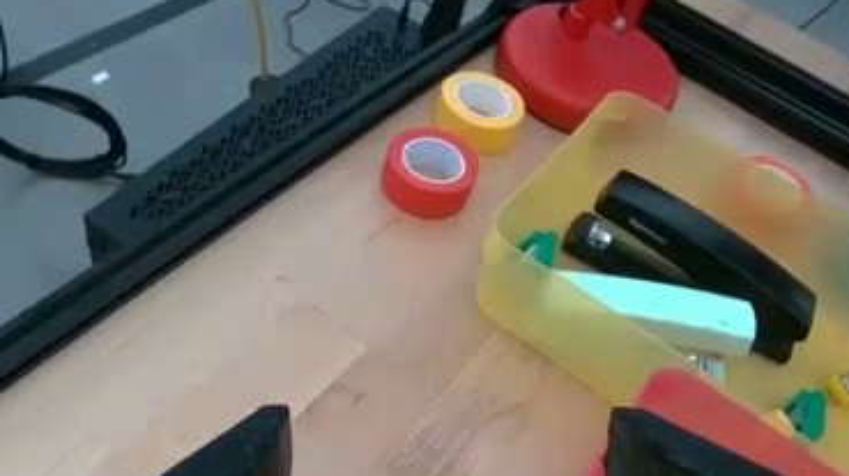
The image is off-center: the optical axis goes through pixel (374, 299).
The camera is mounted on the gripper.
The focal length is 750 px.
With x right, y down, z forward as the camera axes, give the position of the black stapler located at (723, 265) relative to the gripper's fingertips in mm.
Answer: (195, -39, 326)
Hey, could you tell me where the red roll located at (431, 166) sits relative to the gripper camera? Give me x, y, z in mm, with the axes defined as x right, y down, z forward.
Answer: (38, -88, 495)
